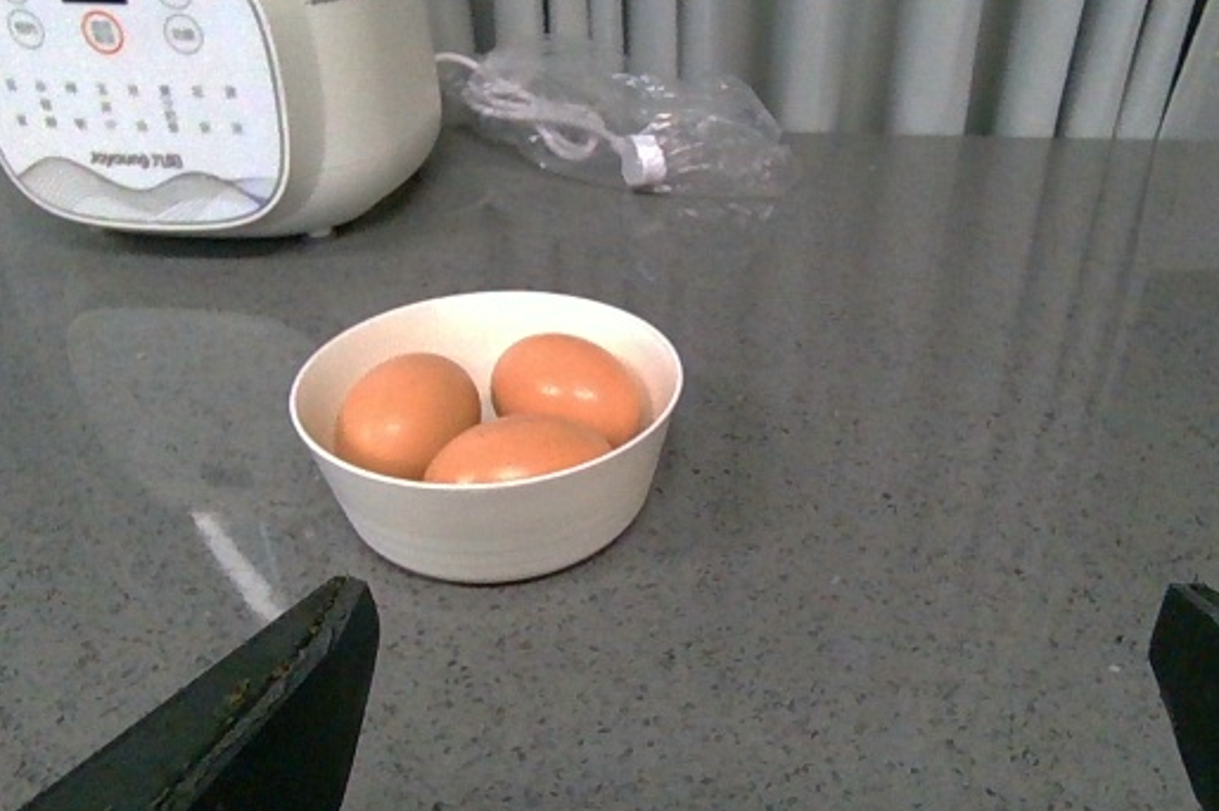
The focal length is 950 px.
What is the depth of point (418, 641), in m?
0.261
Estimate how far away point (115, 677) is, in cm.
24.7
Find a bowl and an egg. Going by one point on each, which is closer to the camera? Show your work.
Bowl: pixel (496, 532), depth ≈ 25.5 cm
Egg: pixel (551, 373), depth ≈ 30.7 cm
Comparison: 25.5 < 30.7
Closer: bowl
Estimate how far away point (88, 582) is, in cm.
27.8
